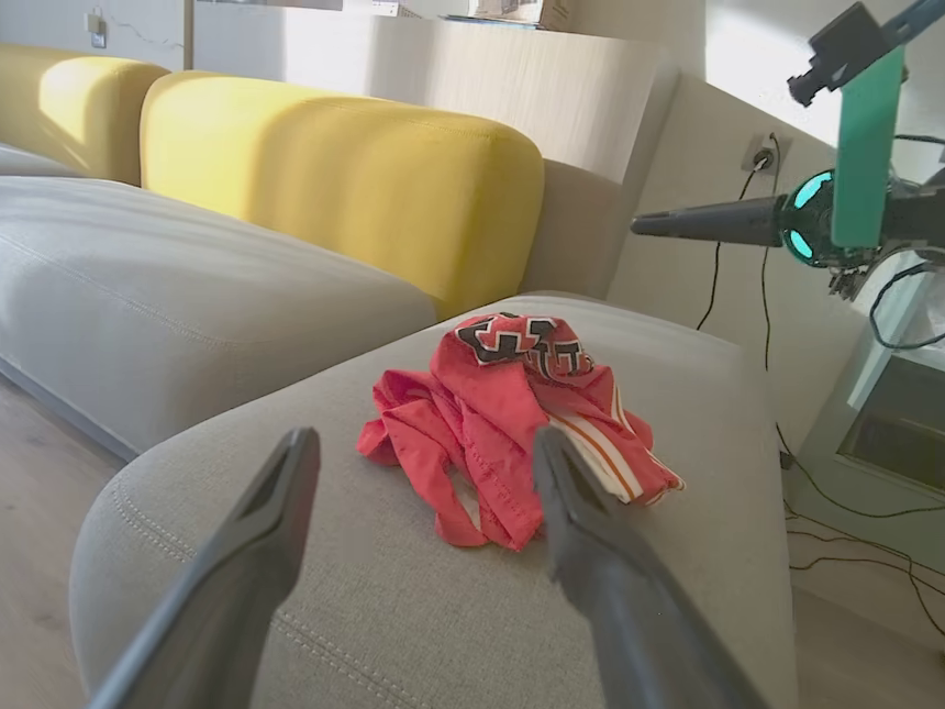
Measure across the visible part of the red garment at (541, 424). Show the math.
Real size ≈ 17.9 cm
Endpoints: (425, 499), (614, 378)
Size in pixels = √((614 - 425)² + (499 - 378)²) = 224 px
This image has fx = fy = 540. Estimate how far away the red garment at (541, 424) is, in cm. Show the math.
Depth = focal length · real size / size in pixels = 540 · 17.9 / 224 = 43.2 cm
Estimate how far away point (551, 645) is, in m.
0.33
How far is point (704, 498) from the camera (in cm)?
50.6
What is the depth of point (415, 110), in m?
1.16
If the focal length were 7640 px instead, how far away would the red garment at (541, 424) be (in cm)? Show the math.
Depth = focal length · real size / size in pixels = 7640 · 17.9 / 224 = 610.5 cm
